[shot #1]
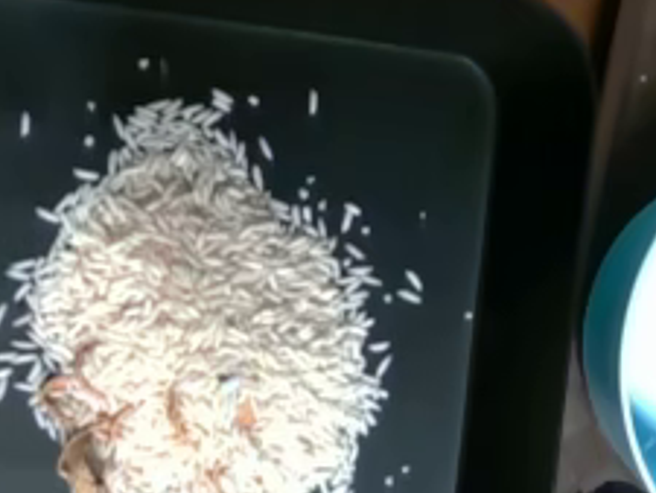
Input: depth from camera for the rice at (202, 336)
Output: Depth: 10.1 in.
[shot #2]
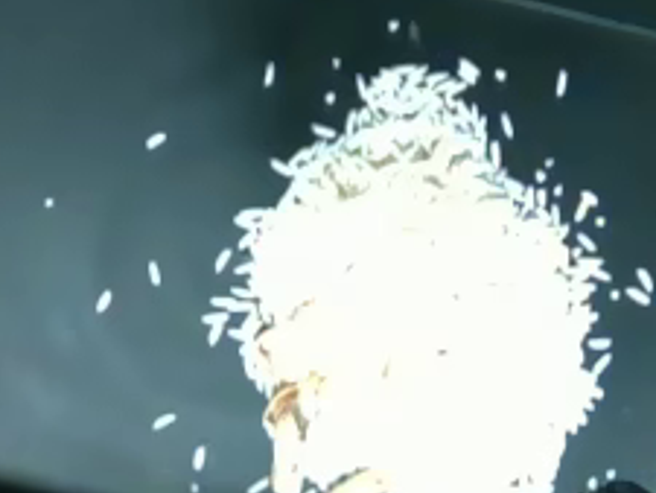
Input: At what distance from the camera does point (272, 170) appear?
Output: 9.9 in from the camera.
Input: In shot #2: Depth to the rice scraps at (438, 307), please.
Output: Roughly 10.1 in from the viewpoint.
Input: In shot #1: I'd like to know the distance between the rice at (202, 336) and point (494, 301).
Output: I get 3.3 in.
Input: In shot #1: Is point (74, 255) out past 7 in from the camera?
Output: Yes.
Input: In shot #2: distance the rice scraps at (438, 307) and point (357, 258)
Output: ~1.0 in
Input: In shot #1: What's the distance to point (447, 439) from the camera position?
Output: It's about 10.9 in away.
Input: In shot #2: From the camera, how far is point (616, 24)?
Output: It's 10.1 in away.
